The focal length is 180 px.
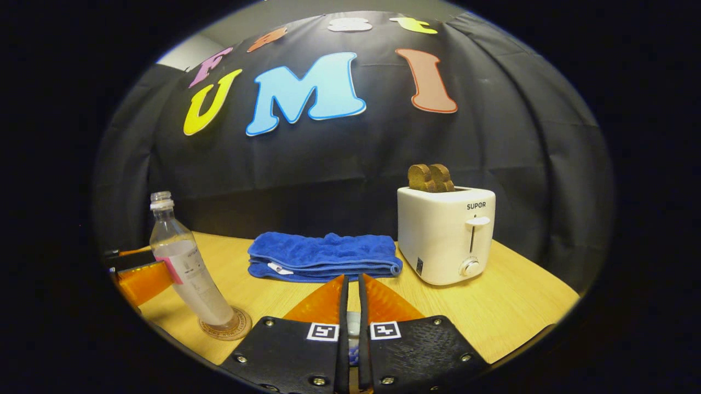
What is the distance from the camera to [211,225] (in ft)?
1.617

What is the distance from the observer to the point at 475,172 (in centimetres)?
41.3

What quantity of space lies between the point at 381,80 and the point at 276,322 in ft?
1.895

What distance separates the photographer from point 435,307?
173 mm

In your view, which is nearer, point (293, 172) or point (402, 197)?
point (402, 197)

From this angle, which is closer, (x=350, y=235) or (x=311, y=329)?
(x=311, y=329)

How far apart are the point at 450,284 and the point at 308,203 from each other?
37.5 centimetres

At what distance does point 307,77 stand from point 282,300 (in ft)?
1.992

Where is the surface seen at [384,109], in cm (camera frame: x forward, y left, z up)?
(39.6, -8.7, 27.3)

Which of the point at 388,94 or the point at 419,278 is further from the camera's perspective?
the point at 388,94

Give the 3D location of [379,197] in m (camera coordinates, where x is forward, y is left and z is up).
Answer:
(0.431, -0.070, 0.009)

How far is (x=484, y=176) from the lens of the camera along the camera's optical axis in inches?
16.04

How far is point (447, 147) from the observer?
0.413 m

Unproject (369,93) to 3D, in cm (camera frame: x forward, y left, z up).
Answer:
(39.0, -5.2, 33.1)

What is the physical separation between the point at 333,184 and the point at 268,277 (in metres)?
0.282

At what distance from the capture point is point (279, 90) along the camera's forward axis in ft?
1.285

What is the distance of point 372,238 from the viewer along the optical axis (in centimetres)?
40.9

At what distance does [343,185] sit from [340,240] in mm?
151

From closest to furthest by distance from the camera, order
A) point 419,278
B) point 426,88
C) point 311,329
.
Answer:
point 311,329, point 419,278, point 426,88

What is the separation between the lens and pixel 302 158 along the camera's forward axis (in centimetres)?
41.6

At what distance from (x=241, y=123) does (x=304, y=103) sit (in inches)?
8.44

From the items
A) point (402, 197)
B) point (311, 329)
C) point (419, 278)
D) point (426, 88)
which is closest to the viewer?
point (311, 329)

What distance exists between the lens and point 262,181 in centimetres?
43.1
